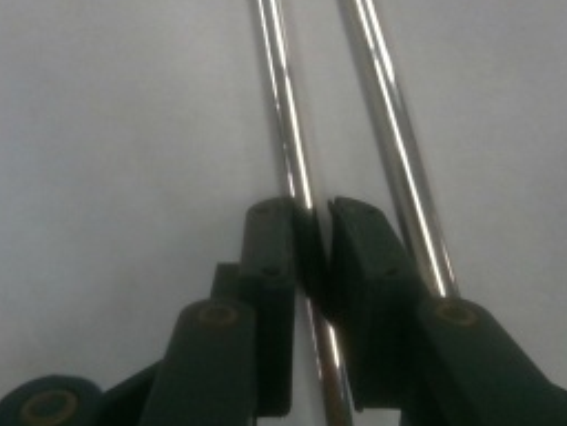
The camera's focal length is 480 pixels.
Query: Depth check: which is nearer the camera, the spot at pixel (499, 38) or the spot at pixel (218, 300)?
Result: The spot at pixel (218, 300).
Query: For my depth test, please say which of the spot at pixel (187, 198) and the spot at pixel (413, 362) is the farther object.
Result: The spot at pixel (187, 198).
Query: From this vantage point, how far off is the spot at pixel (209, 234)? (Unit: centimetres)
Result: Approximately 11.0 centimeters.
Query: How much distance separates the camera from the spot at pixel (331, 416)? (Unit: centimetres)
Result: Approximately 11.8 centimeters.
Query: What's the depth of the spot at pixel (448, 289) in this frame? (Unit: centimetres)
Result: Approximately 11.4 centimeters.
